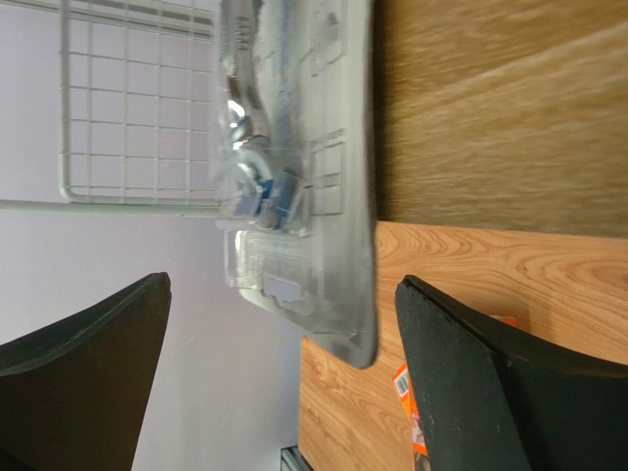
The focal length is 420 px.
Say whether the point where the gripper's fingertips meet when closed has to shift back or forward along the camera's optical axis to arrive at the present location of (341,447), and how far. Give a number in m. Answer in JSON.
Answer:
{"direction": "forward", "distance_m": 0.442}

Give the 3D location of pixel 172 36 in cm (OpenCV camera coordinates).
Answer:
(-21.7, -30.6, 62.7)

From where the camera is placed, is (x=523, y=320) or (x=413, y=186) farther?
(x=523, y=320)

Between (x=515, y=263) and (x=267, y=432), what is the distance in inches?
23.09

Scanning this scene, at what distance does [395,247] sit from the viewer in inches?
18.97

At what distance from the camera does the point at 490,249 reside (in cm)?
36.8

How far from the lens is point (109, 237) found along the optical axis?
0.613m

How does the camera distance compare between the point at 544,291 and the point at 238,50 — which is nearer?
the point at 238,50

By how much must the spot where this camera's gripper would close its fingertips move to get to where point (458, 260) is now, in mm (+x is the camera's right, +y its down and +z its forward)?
(145, 7, 250)

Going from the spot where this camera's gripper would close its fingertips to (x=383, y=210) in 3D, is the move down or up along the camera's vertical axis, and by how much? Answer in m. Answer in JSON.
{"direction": "up", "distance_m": 0.021}

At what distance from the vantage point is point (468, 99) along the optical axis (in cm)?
6.4

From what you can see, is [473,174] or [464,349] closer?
[473,174]

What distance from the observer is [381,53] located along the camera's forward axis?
0.083m

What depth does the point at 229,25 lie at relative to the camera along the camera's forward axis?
5.05 inches

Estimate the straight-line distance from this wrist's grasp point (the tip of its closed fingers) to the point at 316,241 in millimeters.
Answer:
50

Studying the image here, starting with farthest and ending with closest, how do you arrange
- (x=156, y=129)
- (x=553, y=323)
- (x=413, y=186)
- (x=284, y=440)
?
(x=284, y=440)
(x=156, y=129)
(x=553, y=323)
(x=413, y=186)

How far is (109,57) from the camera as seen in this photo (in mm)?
588

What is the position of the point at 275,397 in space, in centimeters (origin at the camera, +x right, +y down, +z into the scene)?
(-7.2, 29.3, 76.1)

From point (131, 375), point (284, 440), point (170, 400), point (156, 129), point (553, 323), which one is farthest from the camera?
point (284, 440)

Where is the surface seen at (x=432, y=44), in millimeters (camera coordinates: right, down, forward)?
(19, -31, 71)

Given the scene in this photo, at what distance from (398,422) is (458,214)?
1.536 ft

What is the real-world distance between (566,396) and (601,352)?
0.924 feet

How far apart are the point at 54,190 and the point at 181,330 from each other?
0.945 feet

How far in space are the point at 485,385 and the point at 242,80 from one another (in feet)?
0.339

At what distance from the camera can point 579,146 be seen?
0.050 meters

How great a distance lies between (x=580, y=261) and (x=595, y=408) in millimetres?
287

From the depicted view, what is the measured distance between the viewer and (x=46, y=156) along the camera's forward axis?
566mm
